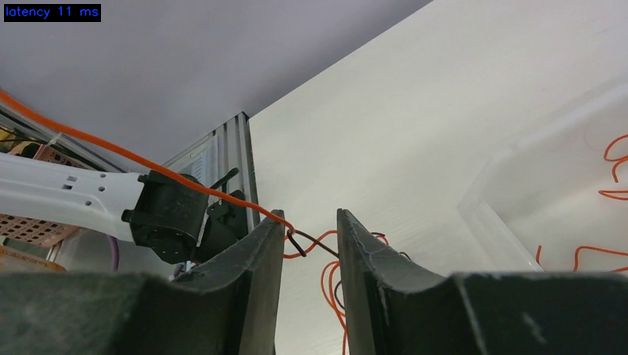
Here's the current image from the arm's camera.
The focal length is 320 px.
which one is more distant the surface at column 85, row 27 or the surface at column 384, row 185 From the camera's viewpoint, the farther of the surface at column 85, row 27 and the surface at column 384, row 185 is the surface at column 85, row 27.
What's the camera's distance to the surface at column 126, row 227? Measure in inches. Measured from the camera, the surface at column 126, row 227 is 12.8 inches away.
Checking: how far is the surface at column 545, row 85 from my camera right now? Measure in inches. The surface at column 545, row 85 appears at a camera distance of 13.4 inches.
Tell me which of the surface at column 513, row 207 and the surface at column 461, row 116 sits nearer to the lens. The nearer to the camera, of the surface at column 513, row 207 and the surface at column 461, row 116, is the surface at column 513, row 207.
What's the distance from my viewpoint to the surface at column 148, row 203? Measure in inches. Along the camera's viewing axis, the surface at column 148, row 203 is 13.2 inches out.
